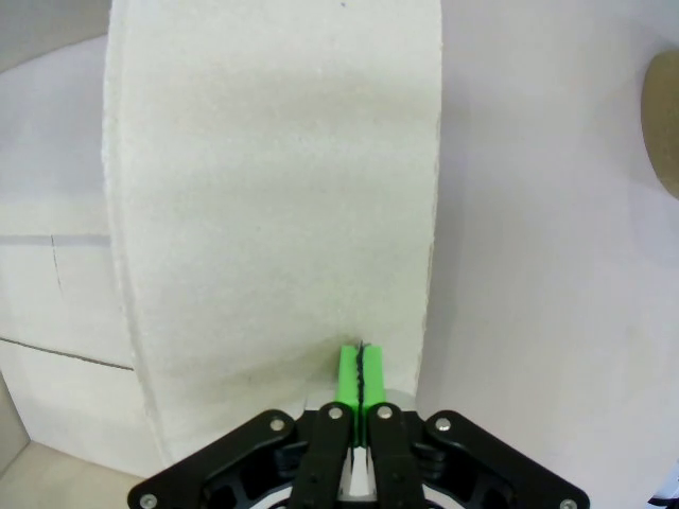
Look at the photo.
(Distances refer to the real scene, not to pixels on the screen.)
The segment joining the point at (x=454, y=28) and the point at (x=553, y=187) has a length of 104 millimetres.
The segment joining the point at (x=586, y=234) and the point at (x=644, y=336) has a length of 109 millimetres.
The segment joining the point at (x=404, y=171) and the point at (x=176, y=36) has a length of 87 millimetres.
